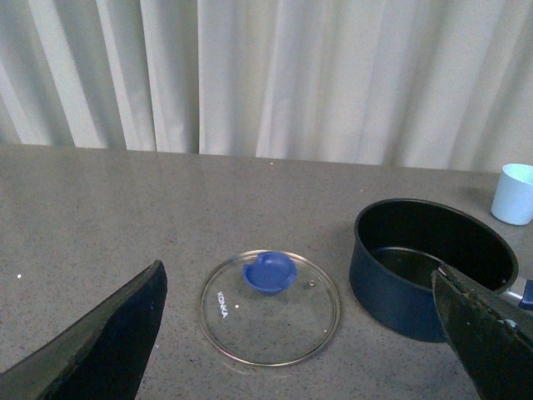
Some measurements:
**How far forward is the pot at (405, 237), measured from the fingertips along where the gripper points?**
305 mm

**Do you know how far the fingertips are from the lid knob at (271, 274)?**
279 mm

**The pot at (405, 237) — left of the gripper or not?**
no

